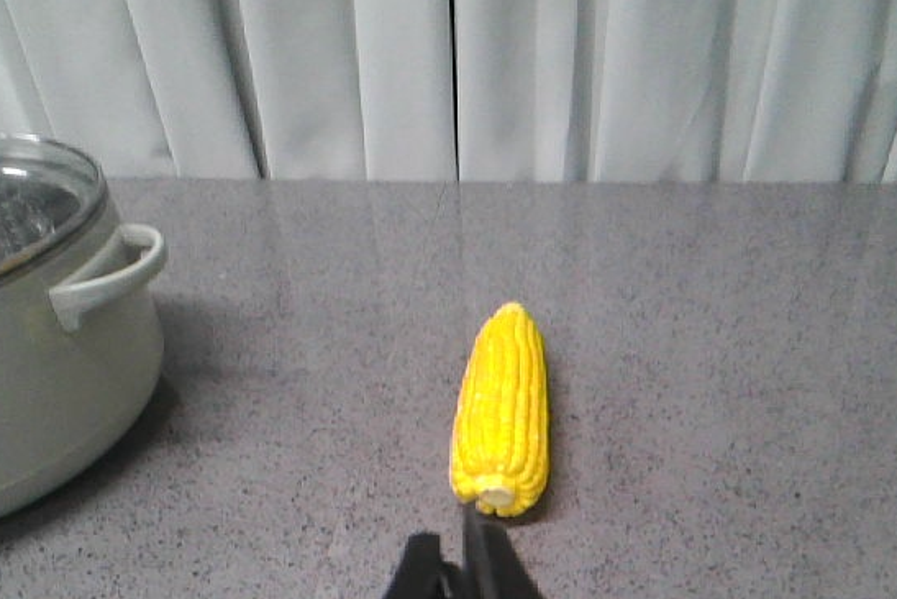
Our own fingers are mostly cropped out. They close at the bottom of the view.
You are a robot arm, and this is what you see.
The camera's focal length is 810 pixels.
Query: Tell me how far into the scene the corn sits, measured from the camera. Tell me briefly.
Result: Somewhere near 39.9 centimetres.
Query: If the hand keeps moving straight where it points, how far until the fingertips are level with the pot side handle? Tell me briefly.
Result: 28.2 centimetres from the fingertips.
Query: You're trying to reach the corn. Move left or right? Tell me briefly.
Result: I'd say right.
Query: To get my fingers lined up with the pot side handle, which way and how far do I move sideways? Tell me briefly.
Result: 17.4 centimetres left, approximately.
